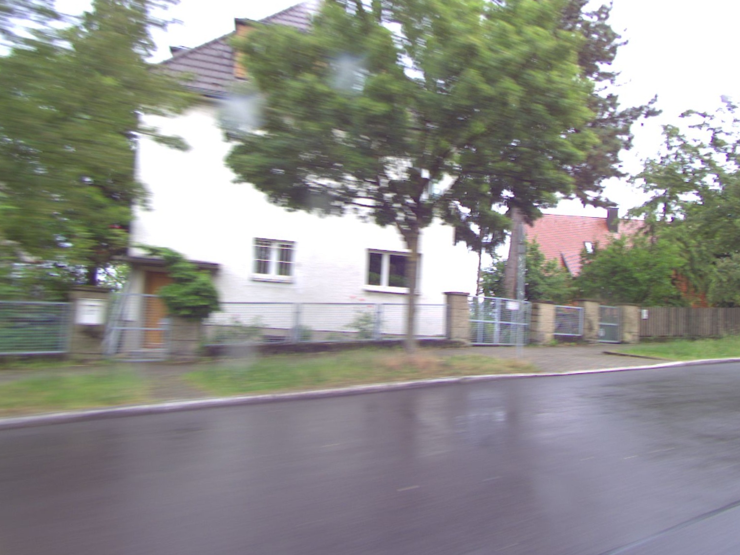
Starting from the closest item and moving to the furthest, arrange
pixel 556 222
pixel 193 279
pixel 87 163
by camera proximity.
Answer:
pixel 87 163 < pixel 193 279 < pixel 556 222

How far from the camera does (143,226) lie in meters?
13.6

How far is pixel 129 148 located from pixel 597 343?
1368cm

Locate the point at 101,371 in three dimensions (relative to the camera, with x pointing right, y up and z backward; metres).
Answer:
(-4.01, -1.36, -7.28)

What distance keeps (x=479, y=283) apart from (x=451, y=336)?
13.5m

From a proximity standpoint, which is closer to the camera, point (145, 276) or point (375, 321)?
point (375, 321)

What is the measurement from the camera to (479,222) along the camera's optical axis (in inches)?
456

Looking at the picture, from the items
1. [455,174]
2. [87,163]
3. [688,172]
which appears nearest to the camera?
[87,163]

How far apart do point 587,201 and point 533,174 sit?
31.2 feet

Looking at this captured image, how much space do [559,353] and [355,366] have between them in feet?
20.3

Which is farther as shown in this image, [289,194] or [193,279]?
[193,279]

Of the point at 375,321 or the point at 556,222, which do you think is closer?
the point at 375,321

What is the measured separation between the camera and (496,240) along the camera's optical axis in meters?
22.8

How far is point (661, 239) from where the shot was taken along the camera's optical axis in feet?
57.0

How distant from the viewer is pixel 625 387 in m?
16.4

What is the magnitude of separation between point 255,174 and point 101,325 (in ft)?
15.8

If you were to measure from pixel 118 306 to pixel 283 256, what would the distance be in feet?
17.9

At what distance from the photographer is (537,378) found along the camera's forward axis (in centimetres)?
863

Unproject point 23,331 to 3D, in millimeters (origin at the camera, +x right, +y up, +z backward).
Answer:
(-7049, -1057, -9956)

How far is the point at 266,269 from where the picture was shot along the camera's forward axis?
14411 millimetres

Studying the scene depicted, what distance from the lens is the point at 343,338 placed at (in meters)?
12.4

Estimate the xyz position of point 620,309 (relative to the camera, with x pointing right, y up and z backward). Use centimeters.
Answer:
(873, -109, -1652)

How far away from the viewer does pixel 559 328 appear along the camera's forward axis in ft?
55.5
